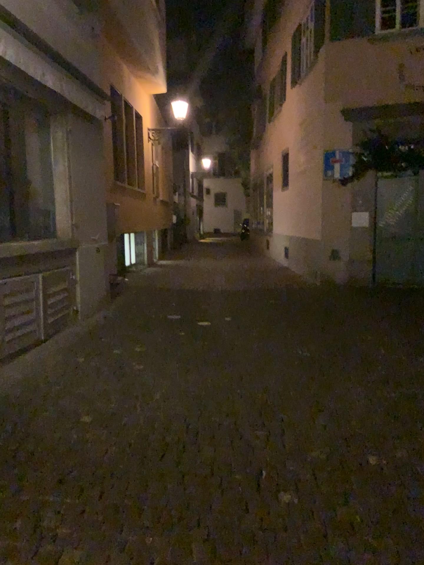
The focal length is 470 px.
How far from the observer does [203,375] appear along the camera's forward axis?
166 inches

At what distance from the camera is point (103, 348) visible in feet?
16.0

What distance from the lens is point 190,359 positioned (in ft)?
15.2

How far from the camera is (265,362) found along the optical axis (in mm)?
4645

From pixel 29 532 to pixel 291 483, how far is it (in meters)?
1.34

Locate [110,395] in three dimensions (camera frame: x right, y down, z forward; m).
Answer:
(-0.79, 0.93, 3.69)

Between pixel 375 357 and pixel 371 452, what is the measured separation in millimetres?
1987

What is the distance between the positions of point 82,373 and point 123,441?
1338 millimetres

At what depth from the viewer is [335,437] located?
3.16 meters

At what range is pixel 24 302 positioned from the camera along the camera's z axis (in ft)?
15.8

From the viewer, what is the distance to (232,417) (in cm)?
339

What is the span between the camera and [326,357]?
190 inches

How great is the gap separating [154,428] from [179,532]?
3.42 ft

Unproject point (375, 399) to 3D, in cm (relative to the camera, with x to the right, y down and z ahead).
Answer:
(132, 99, 380)

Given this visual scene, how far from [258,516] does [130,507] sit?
0.63m

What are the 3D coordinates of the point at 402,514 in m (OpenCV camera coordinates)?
(0.95, 1.19, 2.36)

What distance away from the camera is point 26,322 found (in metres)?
4.80

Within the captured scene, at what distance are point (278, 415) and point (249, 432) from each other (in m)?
0.38
